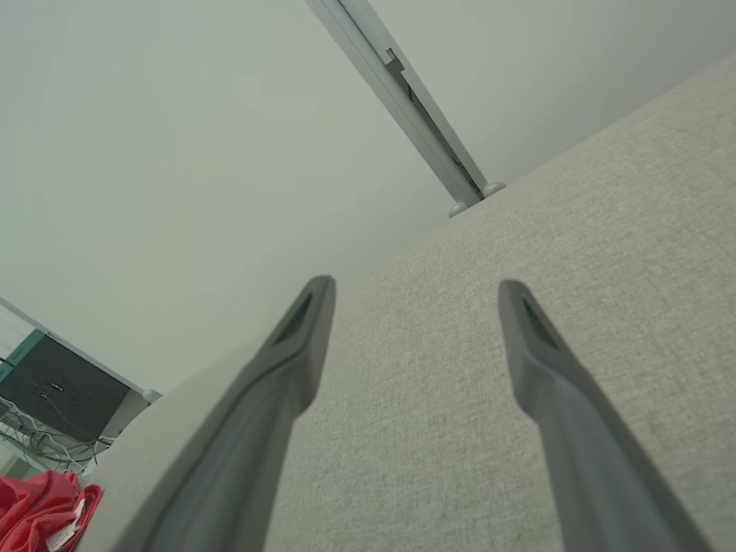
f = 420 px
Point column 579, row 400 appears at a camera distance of 6.9 cm.
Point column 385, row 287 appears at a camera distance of 39.2 cm.
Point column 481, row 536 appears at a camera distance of 17.1 cm.
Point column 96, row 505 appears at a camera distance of 49.6 cm.
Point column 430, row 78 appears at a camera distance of 59.3 cm.
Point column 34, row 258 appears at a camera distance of 95.0 cm.
